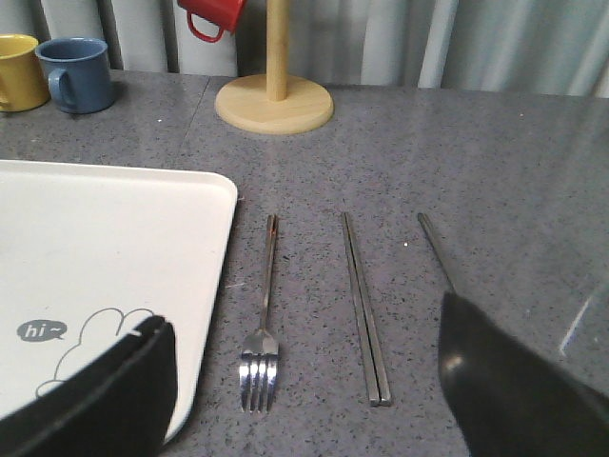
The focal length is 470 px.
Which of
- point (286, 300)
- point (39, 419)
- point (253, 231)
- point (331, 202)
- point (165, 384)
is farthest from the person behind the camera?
point (331, 202)

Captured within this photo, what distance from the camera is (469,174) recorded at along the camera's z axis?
497 millimetres

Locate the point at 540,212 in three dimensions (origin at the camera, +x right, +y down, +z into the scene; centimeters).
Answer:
(22.9, -0.5, 45.2)

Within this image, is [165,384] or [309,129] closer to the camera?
[165,384]

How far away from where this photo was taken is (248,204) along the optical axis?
439mm

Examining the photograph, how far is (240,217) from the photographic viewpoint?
0.422 metres

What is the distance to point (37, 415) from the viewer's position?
7.3 centimetres

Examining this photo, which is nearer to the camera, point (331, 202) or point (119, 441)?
point (119, 441)

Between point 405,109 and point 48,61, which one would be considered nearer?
point 48,61

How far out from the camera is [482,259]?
397mm

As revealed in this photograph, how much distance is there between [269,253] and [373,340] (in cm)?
11.2

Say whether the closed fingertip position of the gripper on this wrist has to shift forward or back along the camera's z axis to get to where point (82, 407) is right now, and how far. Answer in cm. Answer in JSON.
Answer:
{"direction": "back", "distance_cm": 4.1}

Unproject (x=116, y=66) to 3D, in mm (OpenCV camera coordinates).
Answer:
(-262, -214, 669)

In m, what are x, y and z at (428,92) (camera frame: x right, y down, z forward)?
(0.176, -0.173, 0.653)

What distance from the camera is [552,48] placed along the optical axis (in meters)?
0.650

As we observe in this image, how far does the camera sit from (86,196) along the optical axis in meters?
0.431

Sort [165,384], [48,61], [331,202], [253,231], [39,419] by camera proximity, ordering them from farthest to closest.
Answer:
1. [48,61]
2. [331,202]
3. [253,231]
4. [165,384]
5. [39,419]

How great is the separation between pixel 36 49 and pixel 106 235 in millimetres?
278

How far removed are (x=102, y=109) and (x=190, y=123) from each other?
0.110 m

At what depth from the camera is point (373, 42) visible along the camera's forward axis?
639mm

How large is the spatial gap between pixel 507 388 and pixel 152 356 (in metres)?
0.070

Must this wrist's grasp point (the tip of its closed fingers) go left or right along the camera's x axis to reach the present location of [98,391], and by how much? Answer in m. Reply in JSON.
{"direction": "left", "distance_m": 0.037}

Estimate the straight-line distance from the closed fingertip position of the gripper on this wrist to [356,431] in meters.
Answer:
0.189

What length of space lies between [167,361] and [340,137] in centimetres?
46.0

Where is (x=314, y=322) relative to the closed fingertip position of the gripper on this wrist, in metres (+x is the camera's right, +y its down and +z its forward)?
(0.006, 0.043, 0.220)

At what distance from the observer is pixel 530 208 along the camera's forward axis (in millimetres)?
455

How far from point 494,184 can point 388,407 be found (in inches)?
11.27
